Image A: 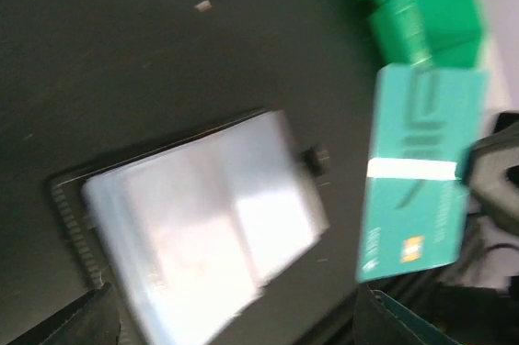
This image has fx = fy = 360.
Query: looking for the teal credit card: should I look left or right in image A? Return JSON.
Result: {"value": "right"}
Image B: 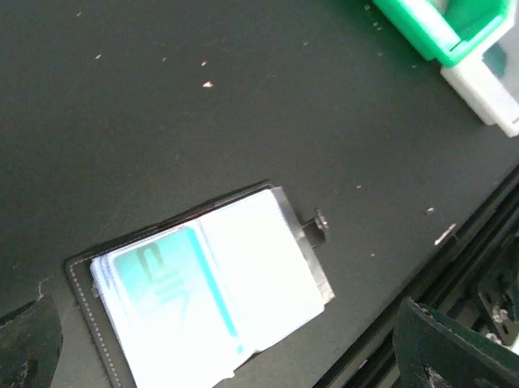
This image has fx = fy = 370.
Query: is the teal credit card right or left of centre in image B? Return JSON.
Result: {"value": "left"}
